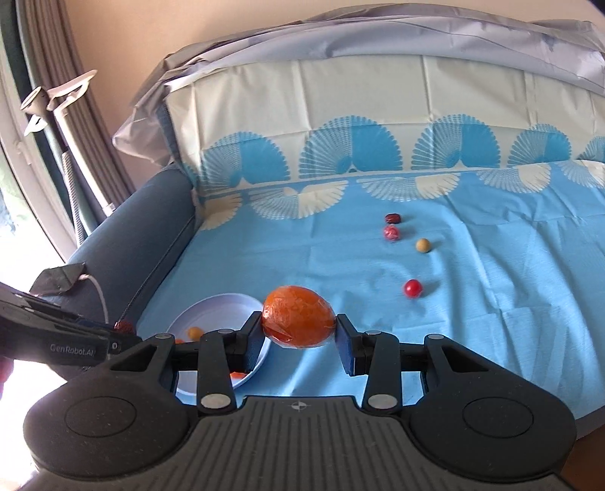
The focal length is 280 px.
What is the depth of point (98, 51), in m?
0.690
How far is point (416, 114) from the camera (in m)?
0.609
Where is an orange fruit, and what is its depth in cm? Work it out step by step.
Pixel: (297, 317)
Edge pixels: (261, 316), (334, 316)
Size in pixels = 334 - 261 = 73 px
True size ≈ 3.5 cm
Depth = focal length · true size / size in pixels = 280 · 3.5 / 73 = 13.4 cm
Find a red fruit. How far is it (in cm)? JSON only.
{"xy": [412, 289], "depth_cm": 39.7}
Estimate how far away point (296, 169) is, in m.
0.732
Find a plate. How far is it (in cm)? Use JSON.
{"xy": [227, 311], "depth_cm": 47.0}
